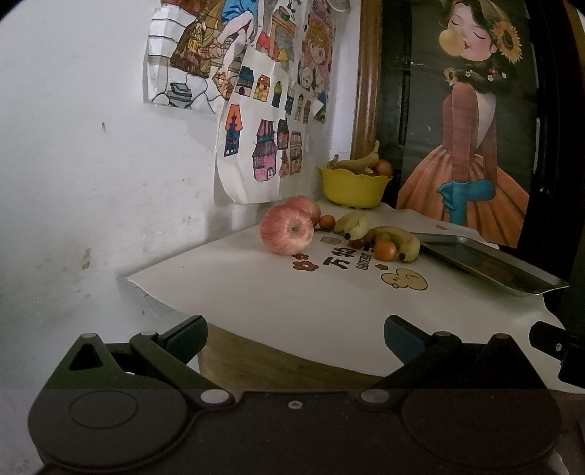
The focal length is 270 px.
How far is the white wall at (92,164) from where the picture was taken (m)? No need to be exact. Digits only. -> 0.18
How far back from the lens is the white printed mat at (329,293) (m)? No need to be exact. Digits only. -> 0.27
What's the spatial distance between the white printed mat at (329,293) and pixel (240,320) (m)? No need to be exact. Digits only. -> 0.10
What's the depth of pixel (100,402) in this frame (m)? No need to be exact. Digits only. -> 0.05
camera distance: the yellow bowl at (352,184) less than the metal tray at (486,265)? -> no
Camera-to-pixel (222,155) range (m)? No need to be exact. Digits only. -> 0.36
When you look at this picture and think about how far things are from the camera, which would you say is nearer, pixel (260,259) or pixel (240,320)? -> pixel (240,320)
